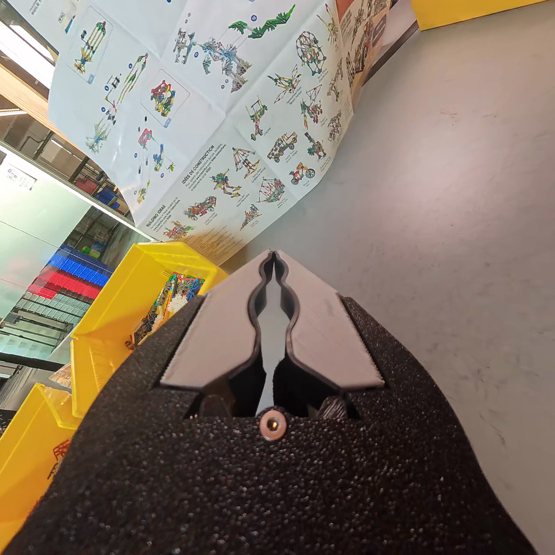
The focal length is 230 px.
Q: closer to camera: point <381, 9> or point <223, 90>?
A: Point <223, 90>
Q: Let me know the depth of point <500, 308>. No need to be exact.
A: 15 centimetres
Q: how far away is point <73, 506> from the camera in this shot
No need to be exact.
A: 4 centimetres
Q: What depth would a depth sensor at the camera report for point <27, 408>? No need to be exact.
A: 41 centimetres
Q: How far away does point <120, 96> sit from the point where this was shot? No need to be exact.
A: 35 centimetres
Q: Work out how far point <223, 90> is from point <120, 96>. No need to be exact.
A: 19 centimetres
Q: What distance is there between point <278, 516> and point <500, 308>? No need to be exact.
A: 18 centimetres
